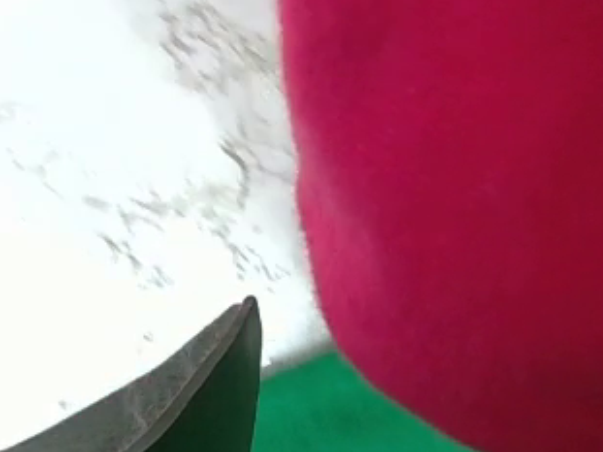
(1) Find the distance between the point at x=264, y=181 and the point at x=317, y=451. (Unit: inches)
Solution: 2.7 inches
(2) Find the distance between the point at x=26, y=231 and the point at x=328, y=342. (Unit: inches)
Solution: 2.9 inches
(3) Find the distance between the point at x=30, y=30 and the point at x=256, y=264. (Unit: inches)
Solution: 2.8 inches
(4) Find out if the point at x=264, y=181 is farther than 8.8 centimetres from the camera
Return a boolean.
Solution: true
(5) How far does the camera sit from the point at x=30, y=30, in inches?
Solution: 6.7 inches
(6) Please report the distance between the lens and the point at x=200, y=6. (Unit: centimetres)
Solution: 16.3 centimetres
